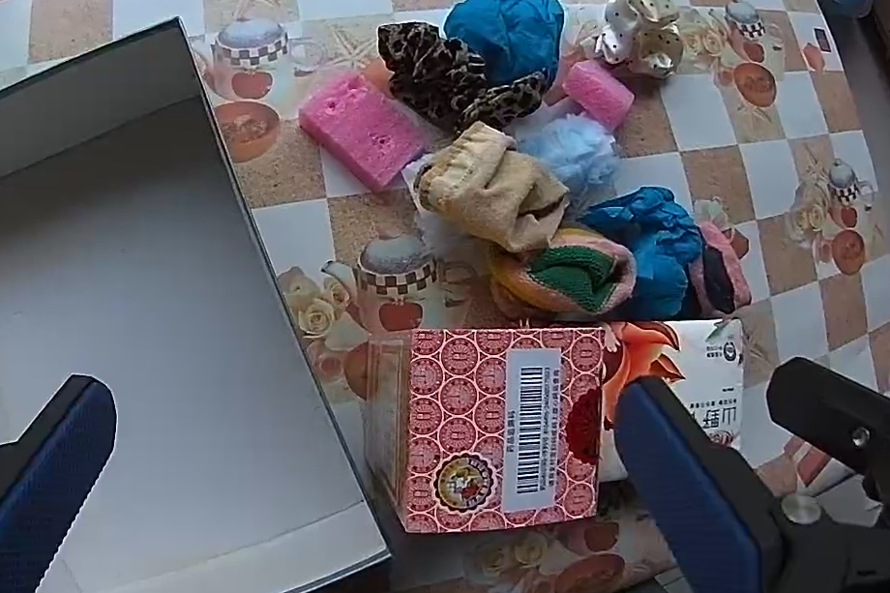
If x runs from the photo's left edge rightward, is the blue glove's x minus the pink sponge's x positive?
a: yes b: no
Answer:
a
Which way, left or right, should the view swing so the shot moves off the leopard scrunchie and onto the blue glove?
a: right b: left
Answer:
a
